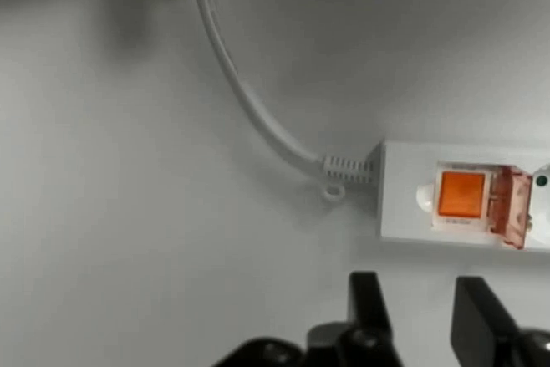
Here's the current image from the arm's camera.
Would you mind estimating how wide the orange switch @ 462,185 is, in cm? I'd say 2.1 centimetres.
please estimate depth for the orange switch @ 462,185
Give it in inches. It's 11.7 inches away.
